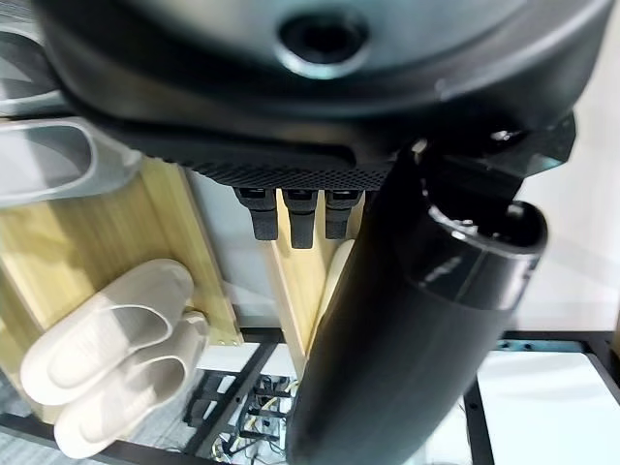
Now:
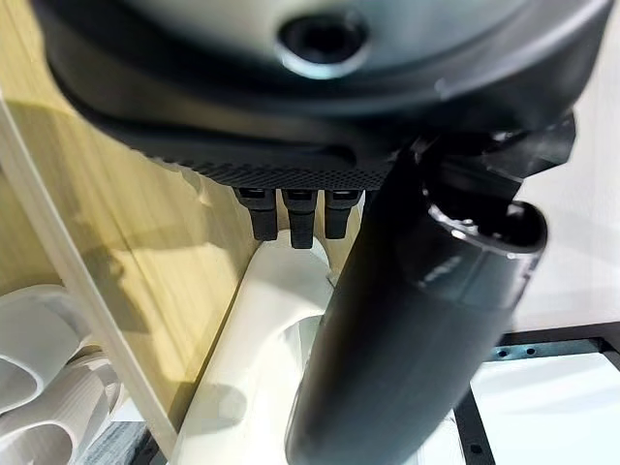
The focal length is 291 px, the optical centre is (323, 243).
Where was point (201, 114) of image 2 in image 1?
on the gripper
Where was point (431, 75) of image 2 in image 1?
on the gripper
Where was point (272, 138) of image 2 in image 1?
on the gripper
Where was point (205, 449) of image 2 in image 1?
hidden
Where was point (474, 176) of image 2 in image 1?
on the gripper
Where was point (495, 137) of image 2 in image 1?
on the gripper
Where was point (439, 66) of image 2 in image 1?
on the gripper
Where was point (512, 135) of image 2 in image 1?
on the gripper
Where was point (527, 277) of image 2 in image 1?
on the gripper
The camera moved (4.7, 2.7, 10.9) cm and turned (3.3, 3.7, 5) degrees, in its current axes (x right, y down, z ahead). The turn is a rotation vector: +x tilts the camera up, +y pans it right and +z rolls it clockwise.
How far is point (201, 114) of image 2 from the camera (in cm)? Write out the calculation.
Match in image 1: it moves with the camera, so can't triangulate
Depth ≈ 5.1 cm
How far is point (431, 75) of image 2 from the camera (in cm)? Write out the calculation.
Match in image 1: it moves with the camera, so can't triangulate
Depth ≈ 4.5 cm
